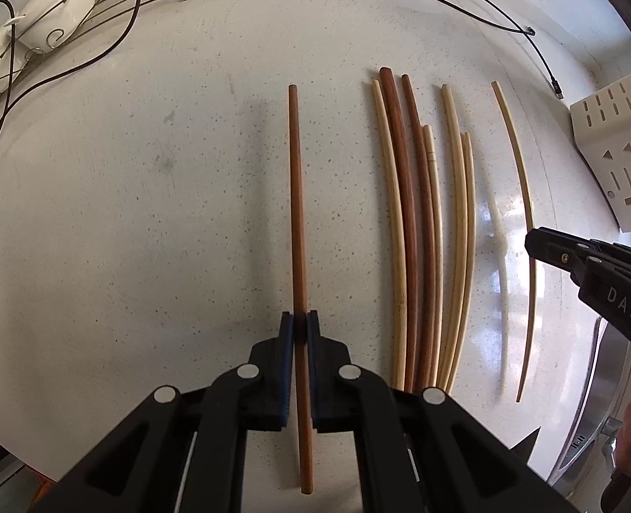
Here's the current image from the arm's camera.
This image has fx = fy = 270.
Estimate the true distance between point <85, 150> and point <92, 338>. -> 12.7 centimeters.
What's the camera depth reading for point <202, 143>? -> 13.2 centimeters.
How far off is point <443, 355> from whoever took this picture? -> 14.4 centimeters.
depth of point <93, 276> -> 12.1 centimeters.
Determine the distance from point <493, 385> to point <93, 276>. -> 28.5 centimeters.
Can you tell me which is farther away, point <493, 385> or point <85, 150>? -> Point <493, 385>.
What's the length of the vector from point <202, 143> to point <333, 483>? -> 23.5 centimeters.
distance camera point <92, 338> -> 11.9 centimeters.
